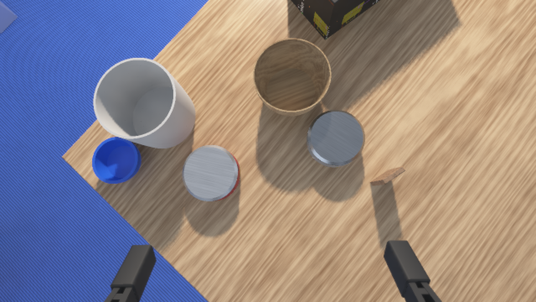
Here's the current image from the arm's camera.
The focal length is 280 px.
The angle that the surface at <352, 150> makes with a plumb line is 89 degrees.
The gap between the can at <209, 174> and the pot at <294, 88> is 89 mm.
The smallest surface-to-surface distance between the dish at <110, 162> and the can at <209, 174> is 74 mm.
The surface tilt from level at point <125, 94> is 88 degrees.
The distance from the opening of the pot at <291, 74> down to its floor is 63 mm.
